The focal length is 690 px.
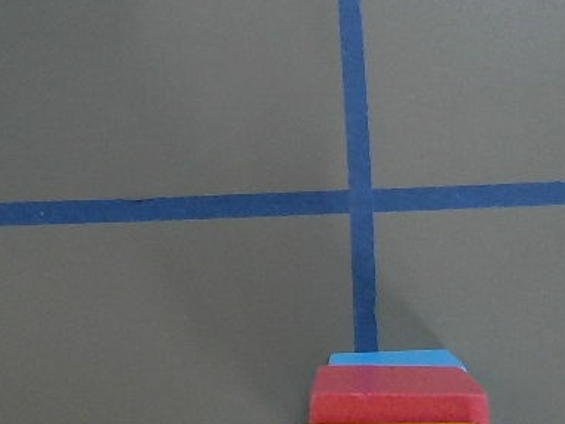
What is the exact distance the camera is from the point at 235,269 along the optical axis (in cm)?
29.8

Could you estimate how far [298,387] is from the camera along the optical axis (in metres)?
0.292

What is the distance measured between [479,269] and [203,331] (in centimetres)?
12.0

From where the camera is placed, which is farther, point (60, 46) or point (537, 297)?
point (60, 46)

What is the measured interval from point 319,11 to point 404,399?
174 mm

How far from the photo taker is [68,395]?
0.303 meters

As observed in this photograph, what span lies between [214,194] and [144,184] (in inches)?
1.20

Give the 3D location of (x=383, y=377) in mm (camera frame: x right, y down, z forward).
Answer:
(33, 54, 224)

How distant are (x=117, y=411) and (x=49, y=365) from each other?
0.115 ft

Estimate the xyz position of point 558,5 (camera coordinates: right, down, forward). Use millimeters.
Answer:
(120, -90, 288)

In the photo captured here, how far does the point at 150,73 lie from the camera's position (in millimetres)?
307

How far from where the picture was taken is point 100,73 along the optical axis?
0.309 metres

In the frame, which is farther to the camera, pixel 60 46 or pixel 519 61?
pixel 60 46

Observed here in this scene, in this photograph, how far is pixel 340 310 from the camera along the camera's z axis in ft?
0.957

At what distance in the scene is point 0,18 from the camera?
31.6 centimetres

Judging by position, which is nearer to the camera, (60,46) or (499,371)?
(499,371)

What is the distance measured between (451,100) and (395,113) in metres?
0.025

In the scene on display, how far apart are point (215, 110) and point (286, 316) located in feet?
0.309

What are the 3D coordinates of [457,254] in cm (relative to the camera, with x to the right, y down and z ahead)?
(7.4, 1.8, 28.7)

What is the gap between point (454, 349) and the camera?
28.6 centimetres

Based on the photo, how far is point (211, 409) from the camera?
0.296 m
